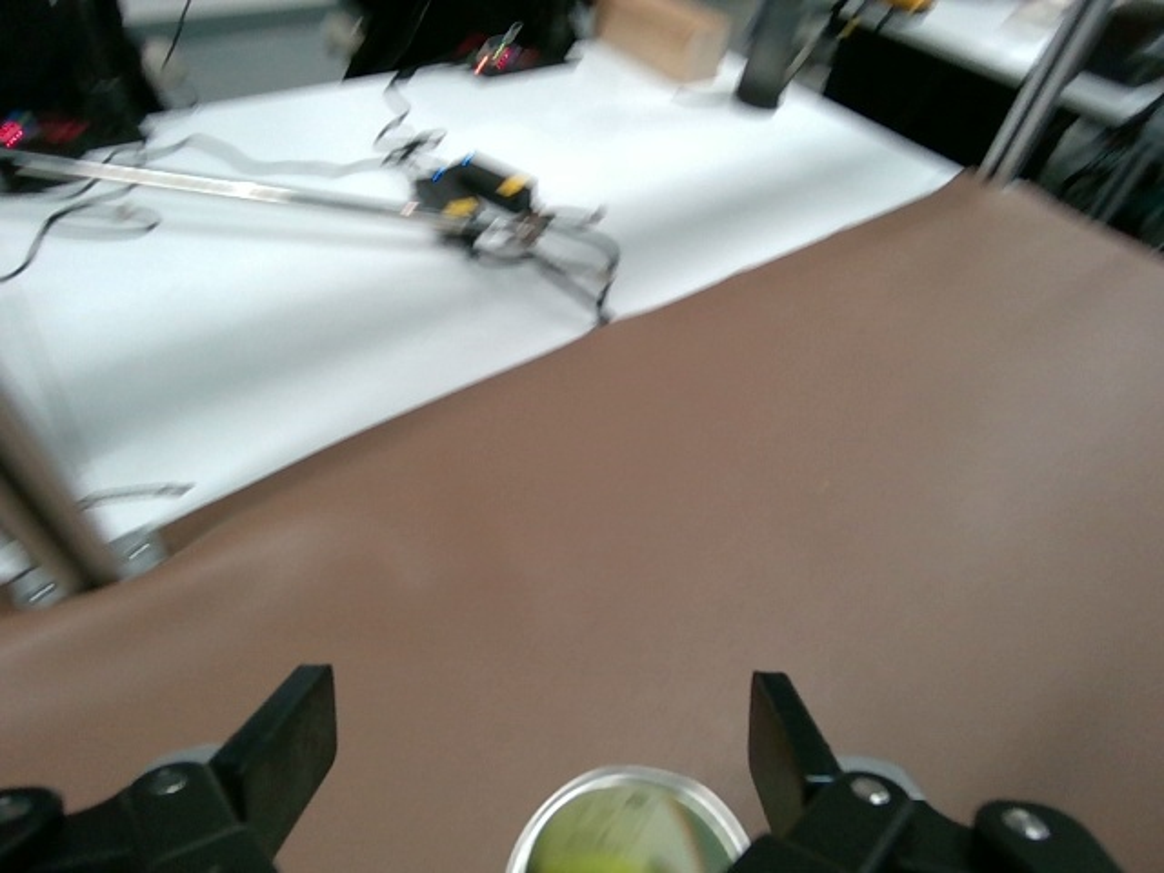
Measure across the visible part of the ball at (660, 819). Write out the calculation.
Physical size ≈ 6.6 cm
Edges: (530, 819), (737, 819)
Apparent size = 737 − 530 = 207 px
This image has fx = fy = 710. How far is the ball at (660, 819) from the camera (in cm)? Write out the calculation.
Distance from the camera = focal length × physical size / apparent size = 710 × 6.6 / 207 = 22.6 cm
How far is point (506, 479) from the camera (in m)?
0.559
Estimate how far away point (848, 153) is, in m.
1.053
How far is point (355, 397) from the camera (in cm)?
61.2
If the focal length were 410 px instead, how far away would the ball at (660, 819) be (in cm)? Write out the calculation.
Distance from the camera = focal length × physical size / apparent size = 410 × 6.6 / 207 = 13.1 cm
